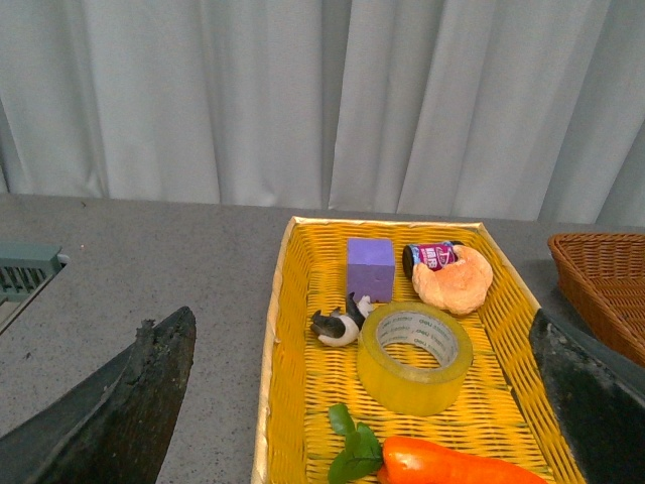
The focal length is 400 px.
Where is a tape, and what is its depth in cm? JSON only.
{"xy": [406, 388], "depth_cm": 36.3}
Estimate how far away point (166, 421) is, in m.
0.085
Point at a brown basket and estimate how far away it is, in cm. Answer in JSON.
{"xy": [601, 266], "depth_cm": 57.3}
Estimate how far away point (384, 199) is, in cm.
72.4
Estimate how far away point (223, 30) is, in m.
0.594
